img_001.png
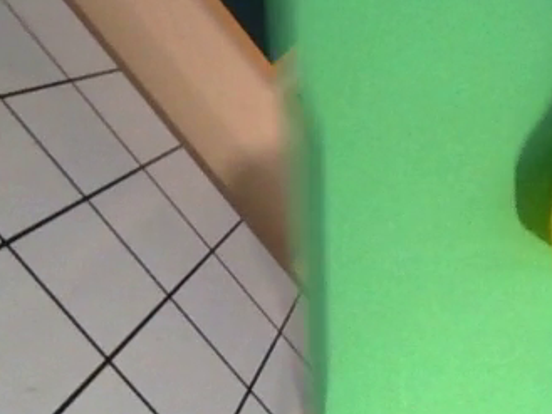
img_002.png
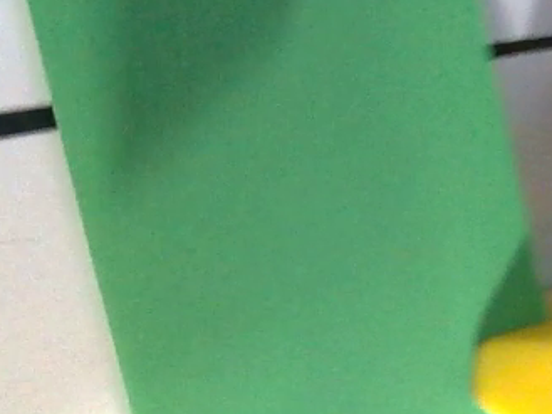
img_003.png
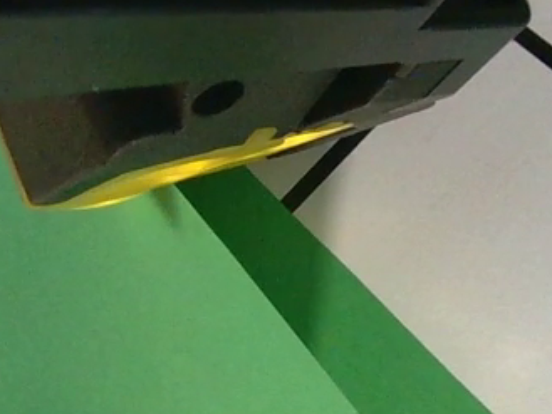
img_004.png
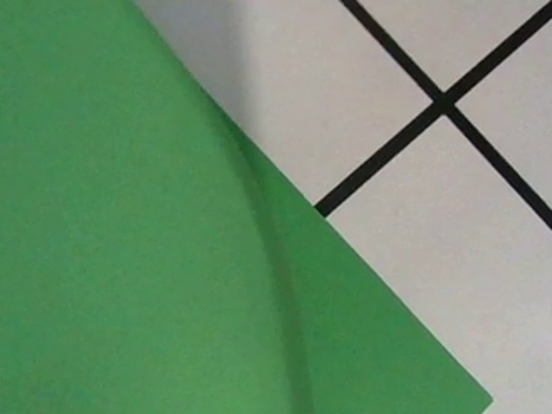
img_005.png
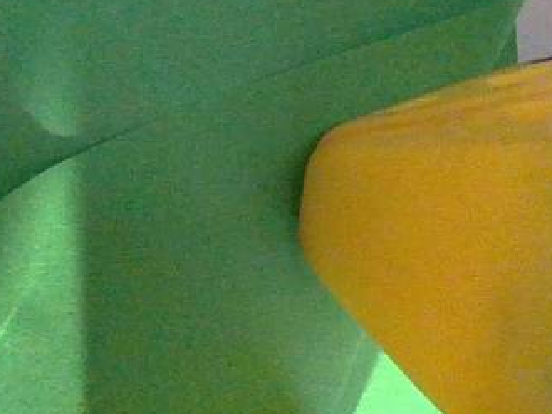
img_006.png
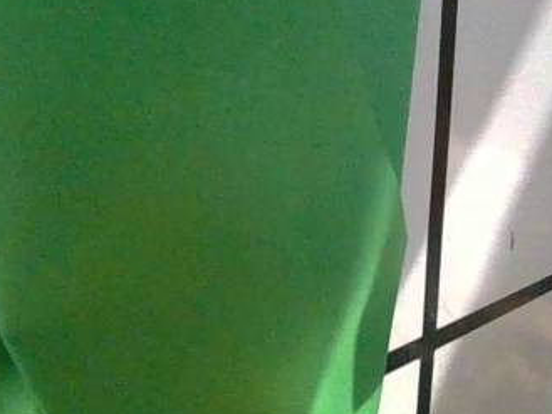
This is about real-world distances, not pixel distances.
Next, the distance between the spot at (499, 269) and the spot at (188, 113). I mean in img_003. I'd say 8 centimetres.
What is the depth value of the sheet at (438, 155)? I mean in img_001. Approximately 11 centimetres.
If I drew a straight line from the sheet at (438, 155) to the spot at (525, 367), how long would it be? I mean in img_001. They're about 4 centimetres apart.
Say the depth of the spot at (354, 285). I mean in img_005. The spot at (354, 285) sits about 7 centimetres away.
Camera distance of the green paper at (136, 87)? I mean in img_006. 7 centimetres, roughly.
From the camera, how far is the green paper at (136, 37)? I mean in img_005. 7 centimetres.
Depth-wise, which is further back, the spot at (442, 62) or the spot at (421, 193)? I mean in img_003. The more distant is the spot at (421, 193).
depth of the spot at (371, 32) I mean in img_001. Depth: 10 centimetres.
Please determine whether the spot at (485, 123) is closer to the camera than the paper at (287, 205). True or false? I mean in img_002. false
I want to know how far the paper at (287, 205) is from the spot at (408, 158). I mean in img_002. 3 centimetres or so.
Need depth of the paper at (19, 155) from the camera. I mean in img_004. The depth is 16 centimetres.
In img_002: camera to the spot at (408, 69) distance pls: It's about 15 centimetres away.
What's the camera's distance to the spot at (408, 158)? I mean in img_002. Estimated at 15 centimetres.
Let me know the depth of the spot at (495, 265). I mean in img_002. It's roughly 16 centimetres from the lens.
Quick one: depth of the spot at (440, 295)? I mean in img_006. It's about 11 centimetres away.
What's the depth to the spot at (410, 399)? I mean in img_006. About 11 centimetres from the camera.
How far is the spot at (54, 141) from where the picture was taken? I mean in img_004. Roughly 16 centimetres.
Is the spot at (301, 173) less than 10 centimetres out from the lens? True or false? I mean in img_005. true
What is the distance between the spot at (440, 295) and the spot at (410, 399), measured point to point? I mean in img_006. It comes to 2 centimetres.
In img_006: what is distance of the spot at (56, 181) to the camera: It's about 6 centimetres away.
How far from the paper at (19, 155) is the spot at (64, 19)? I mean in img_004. Roughly 4 centimetres in a straight line.
